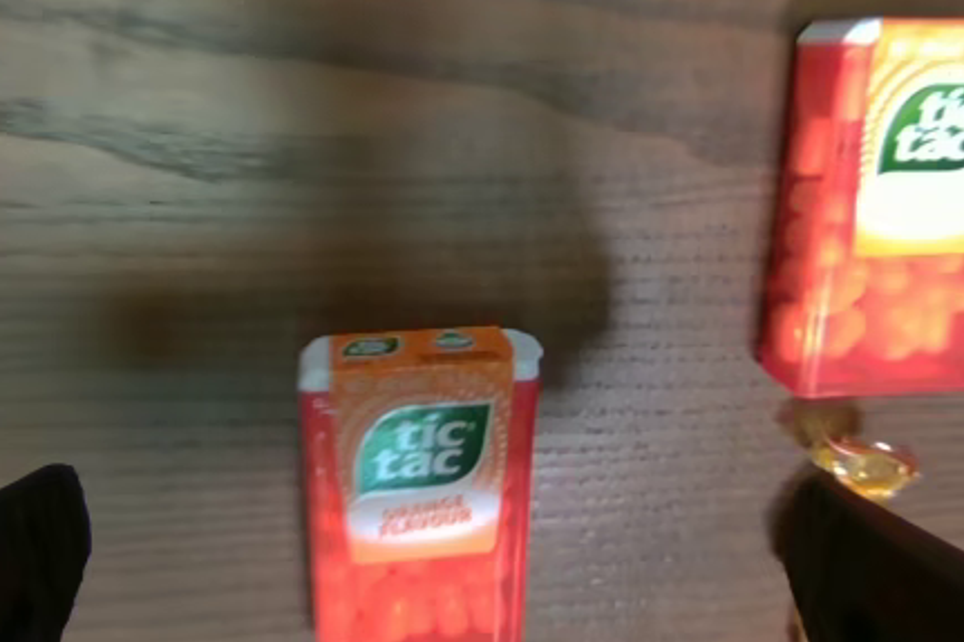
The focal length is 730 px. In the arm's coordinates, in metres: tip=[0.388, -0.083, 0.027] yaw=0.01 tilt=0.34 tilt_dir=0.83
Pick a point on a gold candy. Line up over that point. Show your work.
Gold candy: pixel (862, 455)
Going straight down, the gripper lands at: (401, 447)
Gap right in the picture: about 0.091 m
Gap up in the picture: about -0.013 m
Picture right, in the arm's axes = (cos(yaw), sin(yaw)) = (cos(0.01), sin(0.01)) = (1.000, 0.010)
Picture up, in the arm's axes = (-sin(yaw), cos(yaw)) = (-0.010, 1.000)
Move = gap right * picture right + gap up * picture up = 0.091 * (1.000, 0.010) + (-0.013) * (-0.010, 1.000) = (0.091, -0.012) m
Goal = tip + move = (0.388, -0.083) + (0.091, -0.012) = (0.479, -0.095) m
Length of the move = sqrt(0.091^2 + (-0.012)^2) = 0.092 m
Already lined up (within 0.02 m)? 0.092 >= 0.02, so no
